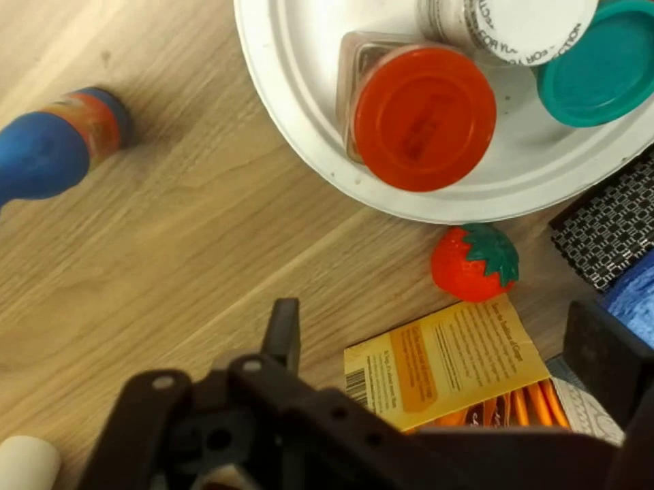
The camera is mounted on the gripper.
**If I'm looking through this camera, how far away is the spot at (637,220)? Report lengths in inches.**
I'd estimate 9.1in.

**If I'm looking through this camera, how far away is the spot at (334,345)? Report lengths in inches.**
I'd estimate 13.1in.

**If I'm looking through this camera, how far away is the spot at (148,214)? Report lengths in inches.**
I'd estimate 11.3in.

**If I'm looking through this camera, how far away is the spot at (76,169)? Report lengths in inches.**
I'd estimate 8.2in.

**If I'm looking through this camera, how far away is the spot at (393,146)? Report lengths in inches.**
I'd estimate 6.0in.

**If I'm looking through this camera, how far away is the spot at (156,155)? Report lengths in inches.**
I'd estimate 10.6in.

